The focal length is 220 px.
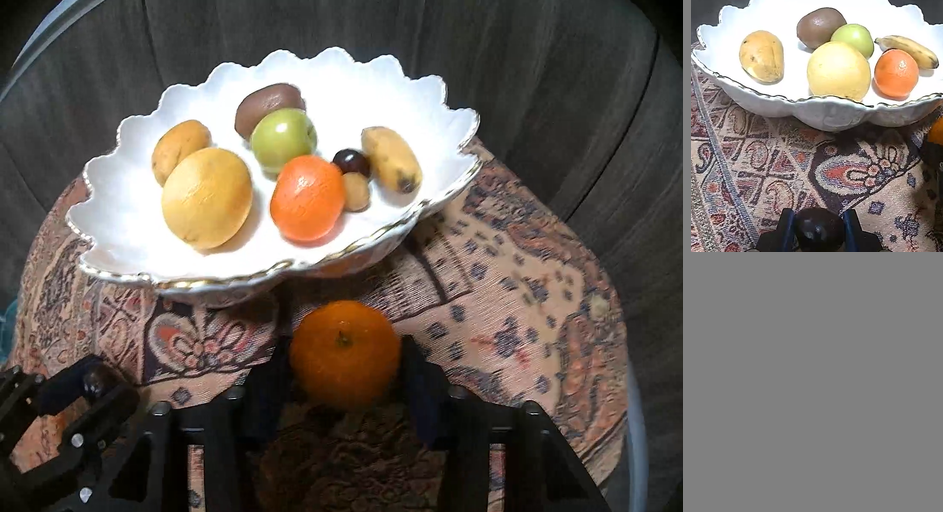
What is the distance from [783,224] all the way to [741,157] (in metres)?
0.08

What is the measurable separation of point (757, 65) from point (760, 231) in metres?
0.15

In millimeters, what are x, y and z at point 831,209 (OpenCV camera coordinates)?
(10, 56, 136)

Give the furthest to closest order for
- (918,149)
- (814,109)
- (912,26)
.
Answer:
(912,26)
(918,149)
(814,109)

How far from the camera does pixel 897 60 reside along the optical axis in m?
0.19

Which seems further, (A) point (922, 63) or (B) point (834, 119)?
(A) point (922, 63)

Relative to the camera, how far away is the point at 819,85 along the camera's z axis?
16.5cm

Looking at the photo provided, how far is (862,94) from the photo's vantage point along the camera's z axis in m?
0.17

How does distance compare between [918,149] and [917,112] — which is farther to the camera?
[918,149]

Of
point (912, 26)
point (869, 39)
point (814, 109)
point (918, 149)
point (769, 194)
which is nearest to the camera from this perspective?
point (814, 109)

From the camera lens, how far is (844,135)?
0.17 m

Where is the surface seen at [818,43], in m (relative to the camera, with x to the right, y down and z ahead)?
(0.001, -0.096, 0.239)

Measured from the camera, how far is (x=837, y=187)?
0.485ft

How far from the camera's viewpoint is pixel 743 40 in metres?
0.21

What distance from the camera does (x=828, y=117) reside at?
124 mm

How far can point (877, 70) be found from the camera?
0.20 metres

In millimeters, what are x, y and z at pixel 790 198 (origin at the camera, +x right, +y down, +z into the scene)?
(-18, 49, 142)

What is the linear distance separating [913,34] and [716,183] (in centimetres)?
28.6

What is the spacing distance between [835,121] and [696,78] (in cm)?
20.2

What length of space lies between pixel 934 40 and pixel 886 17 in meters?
0.09

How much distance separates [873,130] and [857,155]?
3.3 centimetres

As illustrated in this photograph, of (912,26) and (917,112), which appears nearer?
(917,112)

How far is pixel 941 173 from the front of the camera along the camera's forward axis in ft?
0.32
